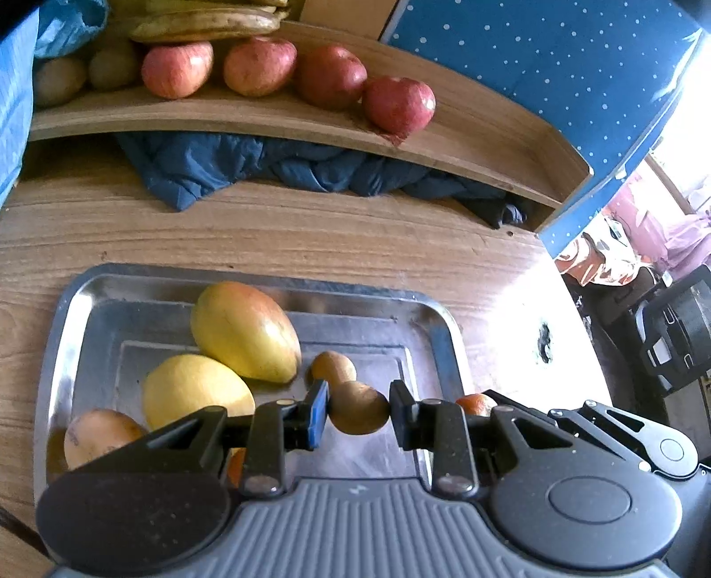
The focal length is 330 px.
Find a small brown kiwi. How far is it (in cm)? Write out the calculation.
Location: (359, 410)
Endpoints: (358, 382), (358, 435)
Span in pixels = 435 − 382 = 53 px
Real span ≈ 2.4 cm
Distance = focal length × real span / span in pixels = 330 × 2.4 / 53 = 14.9 cm
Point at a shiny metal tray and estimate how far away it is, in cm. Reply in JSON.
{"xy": [122, 318], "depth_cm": 18.3}
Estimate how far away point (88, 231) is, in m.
0.199
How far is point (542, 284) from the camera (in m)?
0.378
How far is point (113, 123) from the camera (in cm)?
18.4
